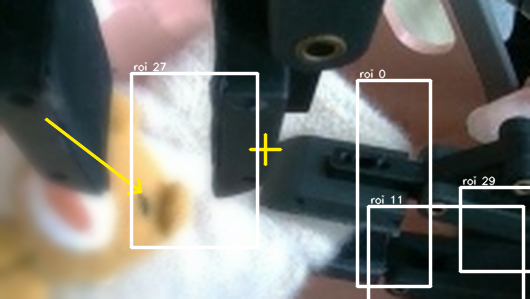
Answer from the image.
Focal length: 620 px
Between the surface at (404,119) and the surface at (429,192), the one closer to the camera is the surface at (429,192).
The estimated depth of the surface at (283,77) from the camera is 3 inches.
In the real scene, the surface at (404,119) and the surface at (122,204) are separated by 6 inches, point to point.
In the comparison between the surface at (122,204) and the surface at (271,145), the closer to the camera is the surface at (271,145).
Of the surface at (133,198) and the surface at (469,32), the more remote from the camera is the surface at (469,32).
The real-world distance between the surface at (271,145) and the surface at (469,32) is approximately 7 inches.
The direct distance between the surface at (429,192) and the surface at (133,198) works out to 3 inches.
